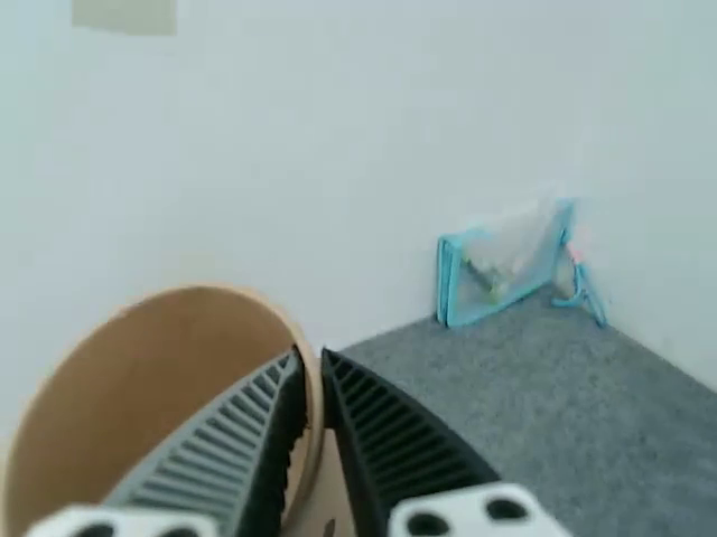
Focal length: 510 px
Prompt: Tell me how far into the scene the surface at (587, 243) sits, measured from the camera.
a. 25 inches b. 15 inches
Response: a. 25 inches

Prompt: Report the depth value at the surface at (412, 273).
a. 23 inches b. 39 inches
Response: a. 23 inches

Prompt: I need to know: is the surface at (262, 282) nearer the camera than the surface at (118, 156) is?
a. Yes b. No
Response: b. No

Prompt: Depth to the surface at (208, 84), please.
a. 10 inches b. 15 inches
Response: b. 15 inches

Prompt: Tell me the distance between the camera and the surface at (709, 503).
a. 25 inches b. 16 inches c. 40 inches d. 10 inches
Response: b. 16 inches

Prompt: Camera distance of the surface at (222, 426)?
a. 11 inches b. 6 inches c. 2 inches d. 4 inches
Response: d. 4 inches

